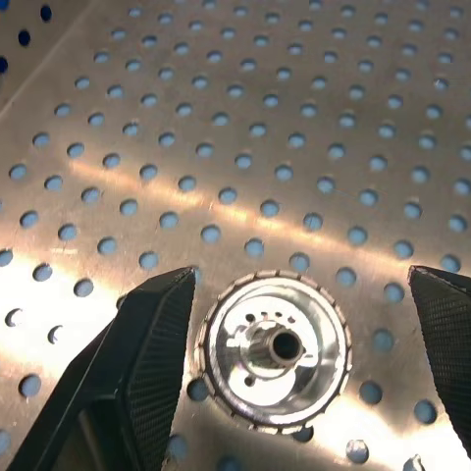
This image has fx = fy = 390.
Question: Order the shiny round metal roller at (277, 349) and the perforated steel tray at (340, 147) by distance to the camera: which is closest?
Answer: shiny round metal roller

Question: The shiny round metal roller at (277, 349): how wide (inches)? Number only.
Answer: 1.7

